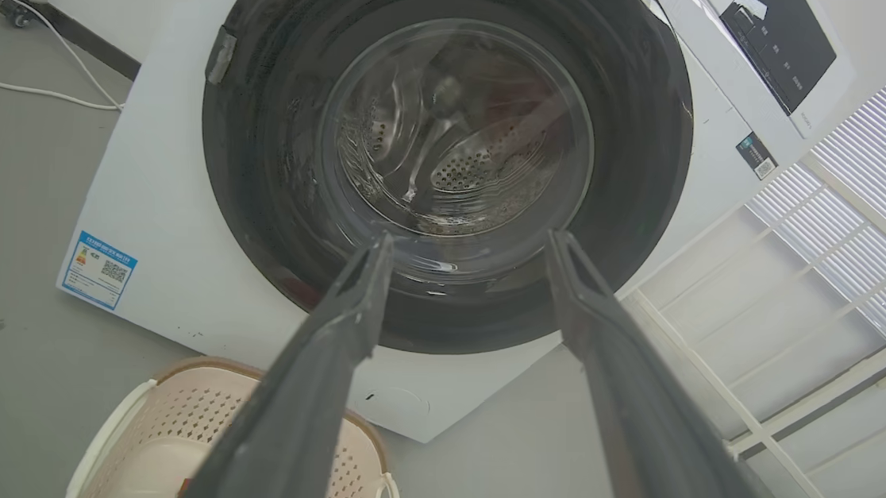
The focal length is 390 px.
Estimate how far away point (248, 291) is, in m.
0.51
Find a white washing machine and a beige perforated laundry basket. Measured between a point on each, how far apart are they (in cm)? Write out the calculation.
White washing machine: pixel (594, 143), depth ~ 42.8 cm
Beige perforated laundry basket: pixel (163, 426), depth ~ 46.3 cm
Gap in the image plane ~ 61.4 cm
Depth gap = 46.3 - 42.8 = 3.5 cm
Straight-line distance = sqrt(gap in the image plane**2 + depth gap**2) = sqrt(61.4**2 + 3.5**2) = 61.5 cm
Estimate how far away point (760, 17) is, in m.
0.40
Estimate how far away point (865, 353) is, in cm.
146.3
